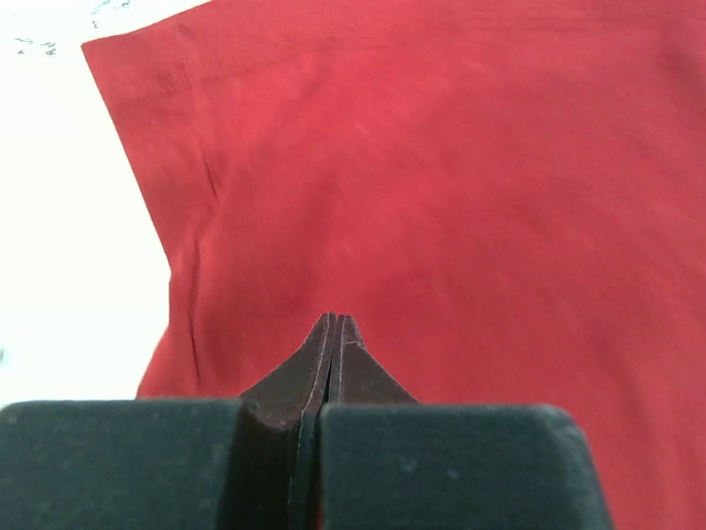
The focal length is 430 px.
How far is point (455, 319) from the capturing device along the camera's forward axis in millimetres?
169

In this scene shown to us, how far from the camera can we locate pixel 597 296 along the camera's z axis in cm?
16.4

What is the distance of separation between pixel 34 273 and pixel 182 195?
0.078 m

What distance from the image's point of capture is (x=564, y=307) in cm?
16.6

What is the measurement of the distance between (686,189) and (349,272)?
0.127 metres

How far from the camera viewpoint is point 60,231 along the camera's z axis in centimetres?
18.4

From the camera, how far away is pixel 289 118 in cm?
16.9

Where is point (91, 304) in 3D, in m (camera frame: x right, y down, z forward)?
(-0.116, 0.015, 0.188)

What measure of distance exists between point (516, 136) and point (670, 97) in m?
0.052

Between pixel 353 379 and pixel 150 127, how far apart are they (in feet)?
0.468

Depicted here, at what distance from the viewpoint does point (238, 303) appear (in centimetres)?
17.3

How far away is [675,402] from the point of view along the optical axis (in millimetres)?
164

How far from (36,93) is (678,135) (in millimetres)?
246

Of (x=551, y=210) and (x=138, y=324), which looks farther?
(x=138, y=324)

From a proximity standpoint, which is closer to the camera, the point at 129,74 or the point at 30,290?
the point at 129,74

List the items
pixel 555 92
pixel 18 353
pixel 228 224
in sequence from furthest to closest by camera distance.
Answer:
pixel 18 353
pixel 228 224
pixel 555 92

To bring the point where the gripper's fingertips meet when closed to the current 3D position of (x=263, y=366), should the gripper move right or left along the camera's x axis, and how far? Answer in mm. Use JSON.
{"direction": "left", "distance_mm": 30}

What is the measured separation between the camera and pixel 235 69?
16.8 cm

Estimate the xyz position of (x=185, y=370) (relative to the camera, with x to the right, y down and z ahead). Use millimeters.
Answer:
(-69, 40, 174)

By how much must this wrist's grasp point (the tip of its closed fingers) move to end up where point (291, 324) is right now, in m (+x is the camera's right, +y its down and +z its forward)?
(-0.019, 0.003, 0.023)

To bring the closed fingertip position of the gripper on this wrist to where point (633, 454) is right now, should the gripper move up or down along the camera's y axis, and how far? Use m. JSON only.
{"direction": "down", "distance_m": 0.053}

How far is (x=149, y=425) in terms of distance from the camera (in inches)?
1.28

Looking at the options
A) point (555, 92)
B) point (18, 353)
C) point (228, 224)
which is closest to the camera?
point (555, 92)

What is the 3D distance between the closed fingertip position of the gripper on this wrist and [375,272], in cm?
3.2

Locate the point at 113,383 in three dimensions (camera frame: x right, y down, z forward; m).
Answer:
(-0.110, 0.051, 0.194)

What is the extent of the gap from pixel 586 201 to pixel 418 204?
2.44 inches

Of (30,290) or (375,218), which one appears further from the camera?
(30,290)
